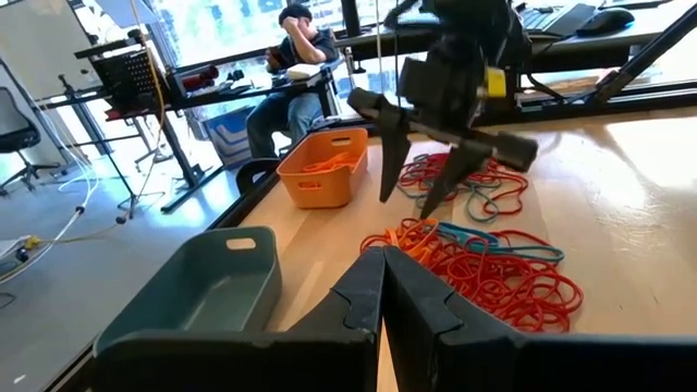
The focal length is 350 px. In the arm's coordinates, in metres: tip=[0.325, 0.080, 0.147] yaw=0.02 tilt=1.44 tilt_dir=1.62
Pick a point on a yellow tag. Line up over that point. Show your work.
Yellow tag: at (494, 74)
Spot straight below the gripper: below the picture
Gap right in the picture ≈ 0.121 m
Gap up in the picture ≈ 0.245 m
Picture right, in the arm's axes = (cos(yaw), sin(yaw)) = (cos(0.02), sin(0.02)) = (1.000, 0.020)
Picture up, in the arm's axes = (-sin(yaw), cos(yaw)) = (-0.020, 1.000)
Move = gap right × picture right + gap up × picture up = 0.121 × (1.000, 0.020) + 0.245 × (-0.020, 1.000) = (0.116, 0.247) m
Goal = tip + move = (0.325, 0.080) + (0.116, 0.247) = (0.441, 0.327) m
Distance to move = √(0.116² + 0.247²) = 0.273 m
Already lined up (within 0.02 m)? 0.273 ≥ 0.02, so no
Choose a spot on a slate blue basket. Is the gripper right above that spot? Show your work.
Slate blue basket: at (211, 293)
Spot straight below the gripper: below the picture
Gap right in the picture ≈ -0.193 m
Gap up in the picture ≈ 0.190 m
Picture right, in the arm's axes = (cos(yaw), sin(yaw)) = (cos(0.02), sin(0.02)) = (1.000, 0.020)
Picture up, in the arm's axes = (-sin(yaw), cos(yaw)) = (-0.020, 1.000)
Move = gap right × picture right + gap up × picture up = -0.193 × (1.000, 0.020) + 0.190 × (-0.020, 1.000) = (-0.197, 0.186) m
Goal = tip + move = (0.325, 0.080) + (-0.197, 0.186) = (0.128, 0.266) m
Distance to move = √((-0.197)² + 0.186²) = 0.271 m
Lined up (within 0.02 m)? 0.271 ≥ 0.02, so no
